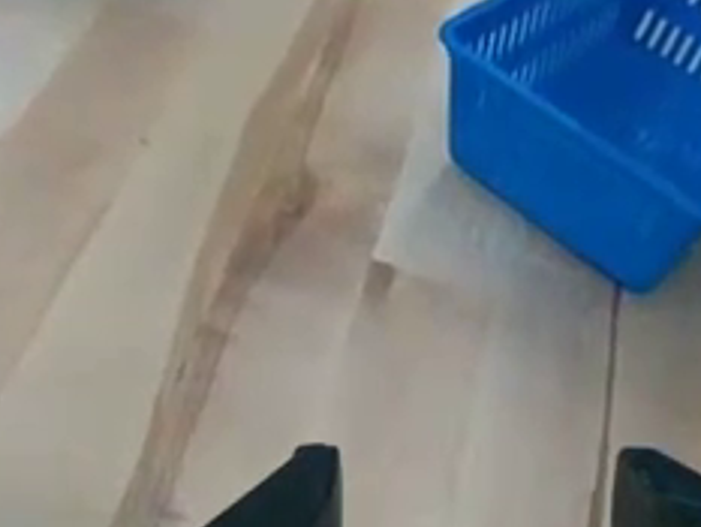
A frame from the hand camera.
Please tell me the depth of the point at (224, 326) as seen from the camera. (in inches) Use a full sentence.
The estimated depth of the point at (224, 326) from the camera is 11.8 in.
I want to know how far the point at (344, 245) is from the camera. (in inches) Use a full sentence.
From the viewpoint of this photo, the point at (344, 245) is 13.1 in away.
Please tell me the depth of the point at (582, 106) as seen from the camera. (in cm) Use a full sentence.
Relative to the camera, the point at (582, 106) sits at a depth of 40.3 cm.
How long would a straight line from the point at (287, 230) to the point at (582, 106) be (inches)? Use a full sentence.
The point at (287, 230) and the point at (582, 106) sit about 5.8 in from each other.
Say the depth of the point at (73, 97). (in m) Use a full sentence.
The range from the camera to the point at (73, 97) is 0.357 m.
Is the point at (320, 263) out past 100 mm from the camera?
Yep.
